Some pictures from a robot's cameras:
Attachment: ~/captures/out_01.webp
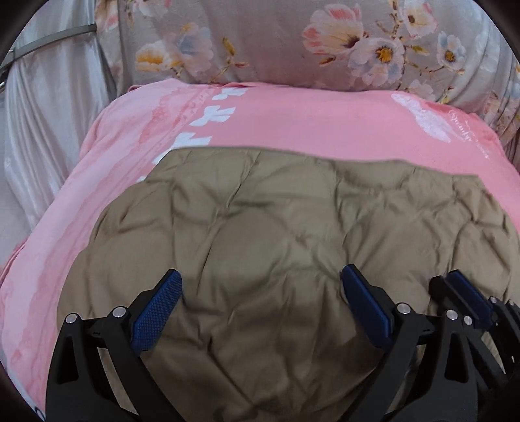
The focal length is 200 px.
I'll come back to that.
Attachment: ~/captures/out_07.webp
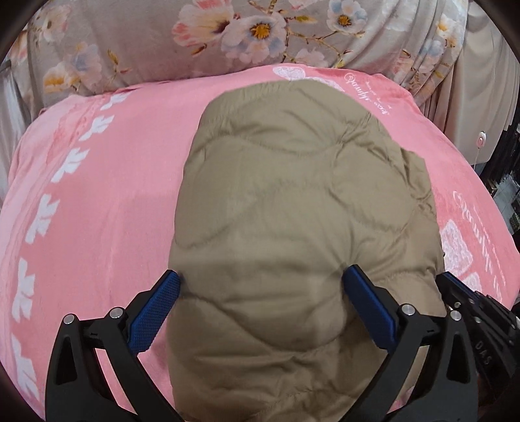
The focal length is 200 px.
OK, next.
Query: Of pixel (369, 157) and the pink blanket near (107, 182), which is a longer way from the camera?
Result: The pink blanket near (107, 182) is further.
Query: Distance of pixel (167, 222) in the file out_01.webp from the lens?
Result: It's about 139 mm away.
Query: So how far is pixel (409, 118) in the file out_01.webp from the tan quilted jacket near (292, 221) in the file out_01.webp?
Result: About 515 mm.
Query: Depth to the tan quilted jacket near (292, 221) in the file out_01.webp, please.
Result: Roughly 132 mm from the viewpoint.
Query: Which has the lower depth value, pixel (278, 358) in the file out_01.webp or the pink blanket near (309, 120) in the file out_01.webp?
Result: It looks like pixel (278, 358) in the file out_01.webp is nearer.
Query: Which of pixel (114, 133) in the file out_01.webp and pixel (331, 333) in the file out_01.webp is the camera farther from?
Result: The more distant is pixel (114, 133) in the file out_01.webp.
